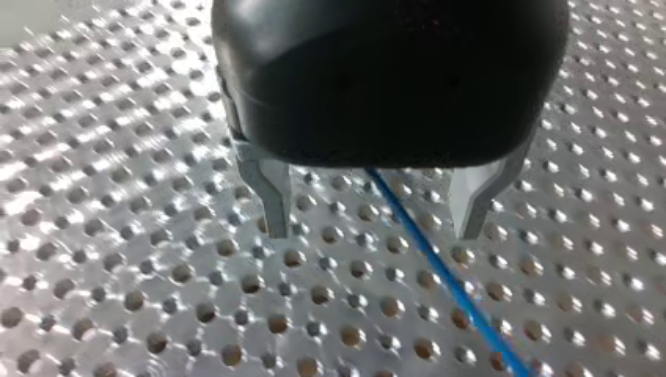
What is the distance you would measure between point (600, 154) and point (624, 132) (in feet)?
0.077

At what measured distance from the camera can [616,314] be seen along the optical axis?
19.3cm

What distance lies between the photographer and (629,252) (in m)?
0.210

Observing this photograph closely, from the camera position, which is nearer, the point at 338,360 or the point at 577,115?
the point at 338,360

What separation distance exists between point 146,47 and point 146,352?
0.173 meters

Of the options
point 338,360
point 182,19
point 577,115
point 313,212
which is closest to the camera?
point 338,360

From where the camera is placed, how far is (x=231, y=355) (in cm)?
17.7

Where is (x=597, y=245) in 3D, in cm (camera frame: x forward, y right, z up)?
(21.1, 11.4, -1.9)

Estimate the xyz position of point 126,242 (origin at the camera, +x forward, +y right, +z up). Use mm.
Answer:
(201, -89, -17)

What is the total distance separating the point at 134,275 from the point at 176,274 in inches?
0.65

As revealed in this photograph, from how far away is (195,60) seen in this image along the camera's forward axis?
0.870ft

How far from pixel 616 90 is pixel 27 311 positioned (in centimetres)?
30.6

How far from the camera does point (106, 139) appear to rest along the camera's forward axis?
0.758 feet

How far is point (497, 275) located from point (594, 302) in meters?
0.040

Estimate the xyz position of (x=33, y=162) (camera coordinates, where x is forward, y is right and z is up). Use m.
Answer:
(0.222, -0.141, 0.019)

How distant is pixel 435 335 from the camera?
18.5cm

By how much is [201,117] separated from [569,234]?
0.184 m

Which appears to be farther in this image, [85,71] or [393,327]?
[85,71]

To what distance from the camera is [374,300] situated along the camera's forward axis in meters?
0.192

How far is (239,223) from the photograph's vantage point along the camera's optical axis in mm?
208

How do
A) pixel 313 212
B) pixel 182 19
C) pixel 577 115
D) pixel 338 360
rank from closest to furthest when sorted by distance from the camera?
pixel 338 360, pixel 313 212, pixel 577 115, pixel 182 19

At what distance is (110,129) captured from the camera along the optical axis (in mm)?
235

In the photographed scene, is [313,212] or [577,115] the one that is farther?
[577,115]
